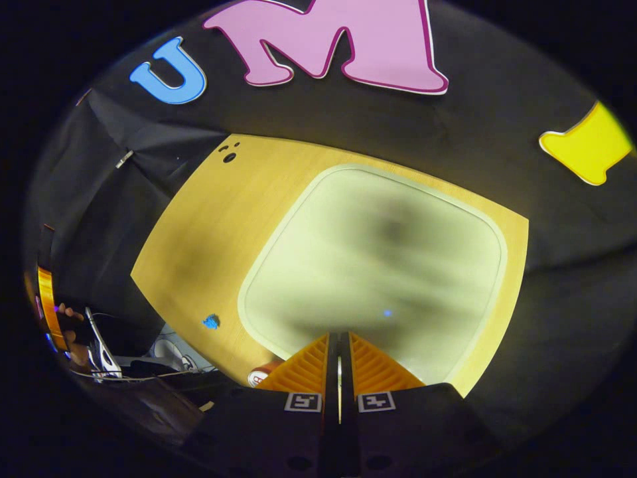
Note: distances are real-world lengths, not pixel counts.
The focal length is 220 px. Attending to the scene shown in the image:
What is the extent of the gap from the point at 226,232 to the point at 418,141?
1.683 ft

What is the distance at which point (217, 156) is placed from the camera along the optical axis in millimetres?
704

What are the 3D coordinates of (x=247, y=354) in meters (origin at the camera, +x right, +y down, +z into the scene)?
(-0.164, 0.288, 0.395)

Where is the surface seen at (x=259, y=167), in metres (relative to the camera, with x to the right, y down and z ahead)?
(-0.185, -0.249, 0.613)

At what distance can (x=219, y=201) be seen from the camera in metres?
0.593

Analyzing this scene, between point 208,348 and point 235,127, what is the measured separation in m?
0.776

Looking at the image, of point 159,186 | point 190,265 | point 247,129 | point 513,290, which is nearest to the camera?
point 513,290

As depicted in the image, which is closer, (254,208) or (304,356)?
(304,356)

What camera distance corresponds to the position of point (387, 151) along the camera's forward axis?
454 millimetres

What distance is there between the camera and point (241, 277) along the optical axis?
0.475 metres

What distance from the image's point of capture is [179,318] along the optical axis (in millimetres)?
465

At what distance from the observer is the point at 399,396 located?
0.058 m

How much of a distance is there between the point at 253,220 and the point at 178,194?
41.4cm

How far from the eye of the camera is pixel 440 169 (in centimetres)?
41.1

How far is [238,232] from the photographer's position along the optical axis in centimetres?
53.0

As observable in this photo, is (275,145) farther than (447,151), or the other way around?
(275,145)

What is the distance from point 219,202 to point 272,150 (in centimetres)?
25.1

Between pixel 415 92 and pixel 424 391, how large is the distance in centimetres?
34.5

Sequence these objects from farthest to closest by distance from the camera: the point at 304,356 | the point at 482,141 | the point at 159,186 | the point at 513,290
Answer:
the point at 159,186
the point at 513,290
the point at 482,141
the point at 304,356

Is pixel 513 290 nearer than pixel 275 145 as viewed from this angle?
Yes

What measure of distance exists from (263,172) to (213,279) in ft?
1.212

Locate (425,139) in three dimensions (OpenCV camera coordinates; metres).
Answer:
(0.191, -0.212, 0.320)

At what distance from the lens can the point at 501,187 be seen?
32.2cm
